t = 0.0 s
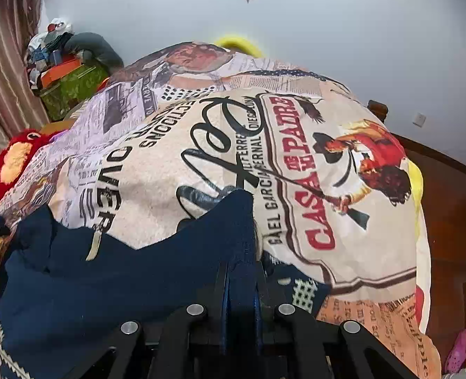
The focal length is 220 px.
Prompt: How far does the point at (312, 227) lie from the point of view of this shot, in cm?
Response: 19.7 cm

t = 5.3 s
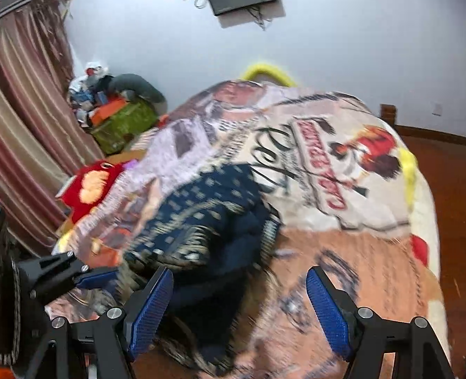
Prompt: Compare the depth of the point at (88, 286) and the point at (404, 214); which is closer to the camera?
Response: The point at (88, 286)

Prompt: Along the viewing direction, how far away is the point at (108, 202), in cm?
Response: 55.8 cm

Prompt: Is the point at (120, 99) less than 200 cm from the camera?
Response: Yes

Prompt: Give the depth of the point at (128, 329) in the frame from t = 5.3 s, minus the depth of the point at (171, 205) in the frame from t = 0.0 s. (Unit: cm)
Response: -15.0 cm

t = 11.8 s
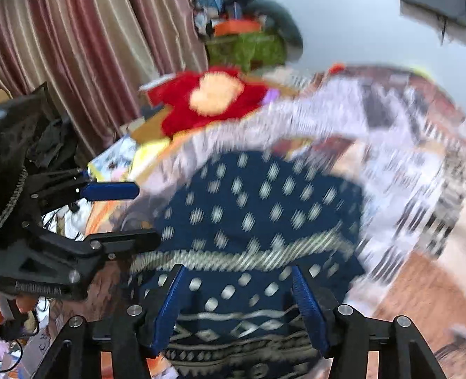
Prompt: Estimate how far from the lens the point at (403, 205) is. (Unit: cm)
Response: 21.2 cm

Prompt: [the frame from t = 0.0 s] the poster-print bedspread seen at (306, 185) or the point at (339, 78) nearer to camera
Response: The poster-print bedspread seen at (306, 185)

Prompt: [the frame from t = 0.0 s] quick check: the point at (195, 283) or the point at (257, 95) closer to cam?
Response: The point at (195, 283)

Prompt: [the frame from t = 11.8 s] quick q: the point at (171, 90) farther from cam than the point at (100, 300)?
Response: Yes

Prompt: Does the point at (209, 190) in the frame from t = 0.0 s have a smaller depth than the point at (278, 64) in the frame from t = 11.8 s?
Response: Yes

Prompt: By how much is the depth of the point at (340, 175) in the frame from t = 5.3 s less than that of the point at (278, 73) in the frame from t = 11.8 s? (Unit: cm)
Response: 48.5 cm

